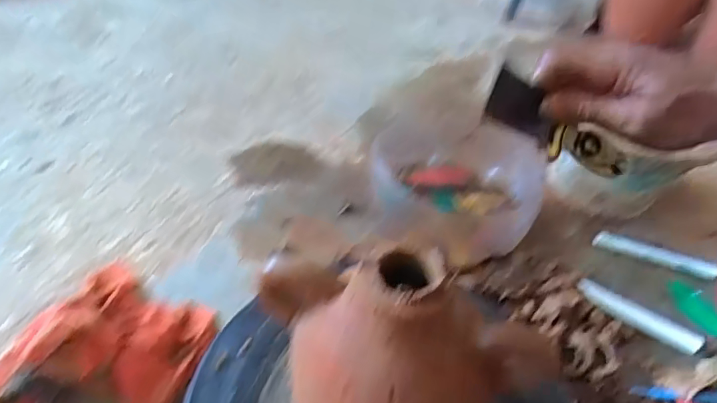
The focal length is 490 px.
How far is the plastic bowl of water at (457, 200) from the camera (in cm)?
75.2
